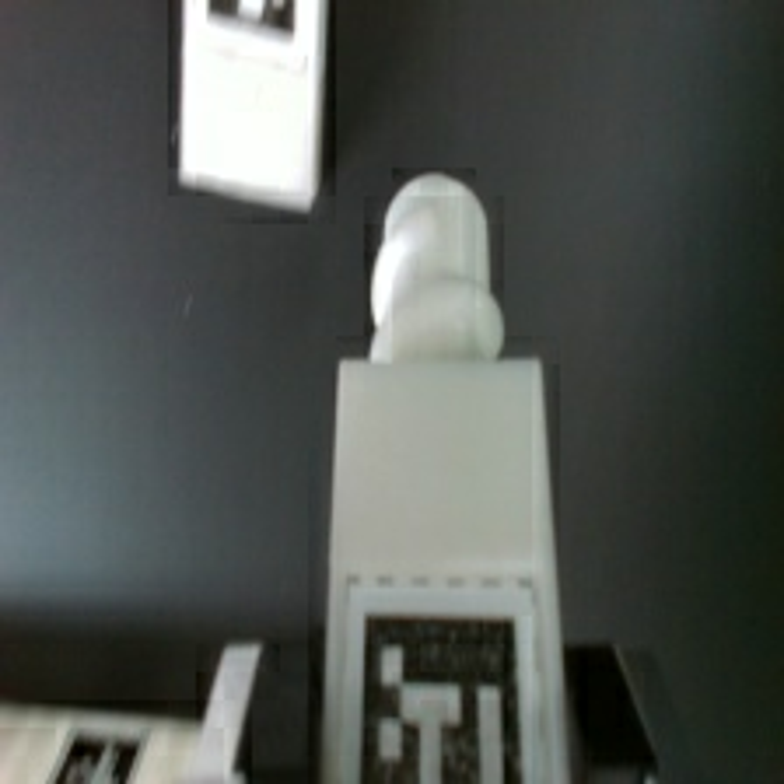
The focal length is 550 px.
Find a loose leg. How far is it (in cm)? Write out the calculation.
Location: (253, 99)
Opposite edges: (179, 100), (318, 107)
Span in the image = sqrt((318 - 179)**2 + (107 - 100)**2) = 139 px
Real span ~ 3.2 cm
Depth = focal length * real span / span in the image = 550 * 3.2 / 139 = 12.7 cm
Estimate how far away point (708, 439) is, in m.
0.18
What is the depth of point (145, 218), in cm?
16.0
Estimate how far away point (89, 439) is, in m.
0.17
